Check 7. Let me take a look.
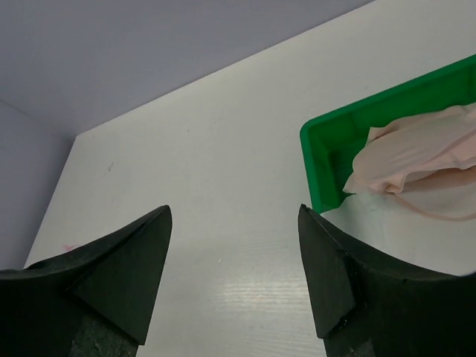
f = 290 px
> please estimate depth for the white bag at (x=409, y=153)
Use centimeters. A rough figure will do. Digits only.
30
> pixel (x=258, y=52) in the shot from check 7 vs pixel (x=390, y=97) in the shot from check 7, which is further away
pixel (x=258, y=52) in the shot from check 7
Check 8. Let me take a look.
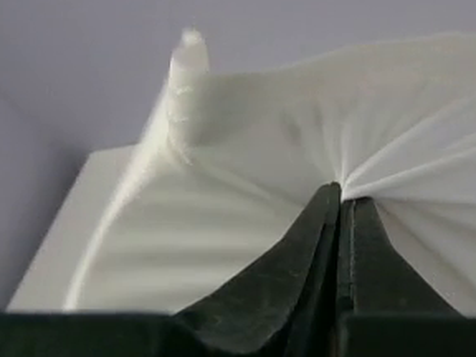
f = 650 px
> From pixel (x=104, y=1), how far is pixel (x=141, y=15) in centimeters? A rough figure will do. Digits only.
4
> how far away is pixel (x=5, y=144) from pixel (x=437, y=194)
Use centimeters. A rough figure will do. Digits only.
98
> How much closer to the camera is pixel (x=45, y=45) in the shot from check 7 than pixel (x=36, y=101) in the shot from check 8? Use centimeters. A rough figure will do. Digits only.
35
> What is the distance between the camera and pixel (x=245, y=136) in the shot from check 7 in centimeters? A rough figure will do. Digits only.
51
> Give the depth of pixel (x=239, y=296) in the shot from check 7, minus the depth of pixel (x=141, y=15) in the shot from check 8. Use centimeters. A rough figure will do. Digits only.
-37
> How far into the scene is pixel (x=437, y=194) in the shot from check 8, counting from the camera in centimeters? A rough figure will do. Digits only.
15
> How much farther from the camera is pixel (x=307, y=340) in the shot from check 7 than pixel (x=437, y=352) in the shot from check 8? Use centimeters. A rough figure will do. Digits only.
28
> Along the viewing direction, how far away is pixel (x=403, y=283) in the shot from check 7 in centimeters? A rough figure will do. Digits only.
5
